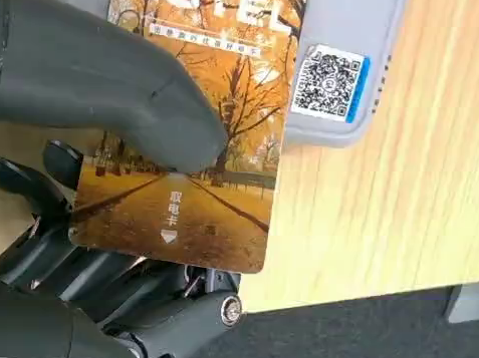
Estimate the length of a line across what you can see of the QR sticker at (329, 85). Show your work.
Real size ≈ 2.1 cm
Endpoints: (322, 118), (338, 50)
Size in pixels = √((338 − 322)² + (118 − 50)²) = 70 px
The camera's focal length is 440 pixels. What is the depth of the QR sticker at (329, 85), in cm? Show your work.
Depth = focal length × real size / size in pixels = 440 × 2.1 / 70 = 13.2 cm
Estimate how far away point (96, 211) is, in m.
0.12
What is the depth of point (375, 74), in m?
0.14
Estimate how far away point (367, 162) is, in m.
0.18
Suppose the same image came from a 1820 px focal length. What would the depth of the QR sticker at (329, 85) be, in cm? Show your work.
Depth = focal length × real size / size in pixels = 1820 × 2.1 / 70 = 54.6 cm
